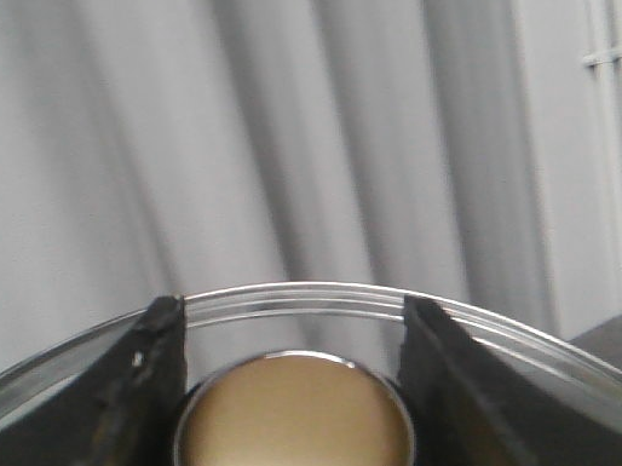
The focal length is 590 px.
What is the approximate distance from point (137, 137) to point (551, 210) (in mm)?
549

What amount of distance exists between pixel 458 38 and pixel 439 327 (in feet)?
2.199

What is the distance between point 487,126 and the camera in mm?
735

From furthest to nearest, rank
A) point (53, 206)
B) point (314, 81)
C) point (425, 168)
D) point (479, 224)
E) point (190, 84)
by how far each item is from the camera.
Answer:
point (479, 224) > point (425, 168) > point (314, 81) > point (190, 84) > point (53, 206)

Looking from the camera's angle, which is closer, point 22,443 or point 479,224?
point 22,443

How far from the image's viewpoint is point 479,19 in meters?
0.710

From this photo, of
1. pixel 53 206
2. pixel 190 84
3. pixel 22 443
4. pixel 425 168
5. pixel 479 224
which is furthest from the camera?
pixel 479 224

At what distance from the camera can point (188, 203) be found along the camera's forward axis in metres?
0.545

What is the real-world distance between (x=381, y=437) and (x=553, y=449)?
18 millimetres

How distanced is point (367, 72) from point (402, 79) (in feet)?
0.139

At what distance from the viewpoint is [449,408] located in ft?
0.266

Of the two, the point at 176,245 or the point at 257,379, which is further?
the point at 176,245

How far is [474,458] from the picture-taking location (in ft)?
0.207

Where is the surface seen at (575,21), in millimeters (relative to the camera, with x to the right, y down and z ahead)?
(344, -276, 780)

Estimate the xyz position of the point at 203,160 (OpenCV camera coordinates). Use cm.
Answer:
(-9.8, -6.6, 53.8)

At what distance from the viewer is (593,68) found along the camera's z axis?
80.9 cm

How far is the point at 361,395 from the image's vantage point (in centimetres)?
8.0

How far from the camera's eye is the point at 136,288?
0.528 metres

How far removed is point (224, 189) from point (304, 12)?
7.37 inches

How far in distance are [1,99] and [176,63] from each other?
14.3 cm

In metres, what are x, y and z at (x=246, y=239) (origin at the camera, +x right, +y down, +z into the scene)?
(-0.061, 0.006, 0.563)

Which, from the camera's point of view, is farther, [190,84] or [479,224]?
[479,224]

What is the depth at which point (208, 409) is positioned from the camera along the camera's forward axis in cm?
7.3
